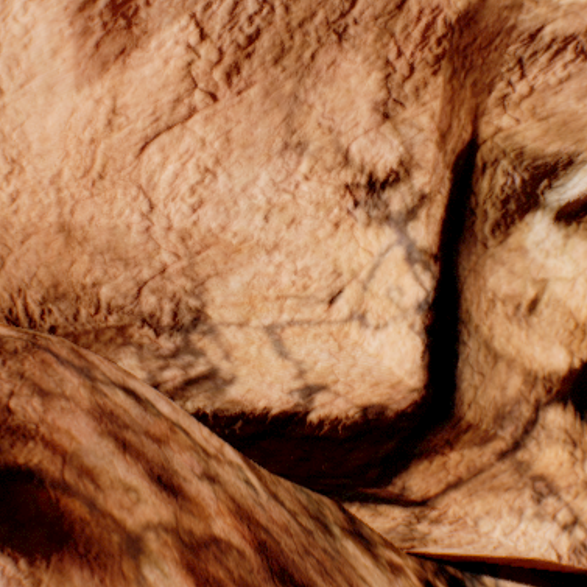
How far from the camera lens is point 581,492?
3928mm

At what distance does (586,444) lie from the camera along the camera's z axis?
3.91 meters

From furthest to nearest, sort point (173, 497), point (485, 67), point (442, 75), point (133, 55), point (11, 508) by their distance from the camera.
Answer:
point (485, 67) > point (442, 75) > point (173, 497) > point (133, 55) > point (11, 508)

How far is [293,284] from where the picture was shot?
8.74ft

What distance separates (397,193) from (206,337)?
4.43 ft

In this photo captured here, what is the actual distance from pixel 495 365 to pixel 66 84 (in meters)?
3.11

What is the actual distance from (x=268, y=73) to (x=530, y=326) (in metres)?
2.50

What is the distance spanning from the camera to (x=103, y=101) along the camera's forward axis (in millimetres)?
2243

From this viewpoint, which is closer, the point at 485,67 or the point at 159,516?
the point at 159,516

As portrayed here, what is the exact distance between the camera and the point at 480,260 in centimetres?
336

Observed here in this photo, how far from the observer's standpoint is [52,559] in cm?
180

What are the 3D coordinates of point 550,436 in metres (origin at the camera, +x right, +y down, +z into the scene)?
(1.75, 0.94, 3.73)

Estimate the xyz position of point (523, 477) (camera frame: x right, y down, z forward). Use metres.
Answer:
(1.57, 1.22, 3.79)

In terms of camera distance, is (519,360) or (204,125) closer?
(204,125)

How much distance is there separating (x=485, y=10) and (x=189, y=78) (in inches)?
71.0

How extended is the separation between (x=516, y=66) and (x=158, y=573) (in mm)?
3304

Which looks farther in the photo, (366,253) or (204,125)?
(366,253)

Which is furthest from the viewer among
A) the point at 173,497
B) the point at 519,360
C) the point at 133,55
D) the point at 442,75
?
the point at 519,360

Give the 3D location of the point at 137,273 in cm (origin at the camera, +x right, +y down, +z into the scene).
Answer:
(-84, -12, 263)

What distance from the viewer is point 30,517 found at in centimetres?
188

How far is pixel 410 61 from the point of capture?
104 inches

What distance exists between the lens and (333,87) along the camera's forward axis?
8.22 ft

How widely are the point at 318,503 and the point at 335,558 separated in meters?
0.43
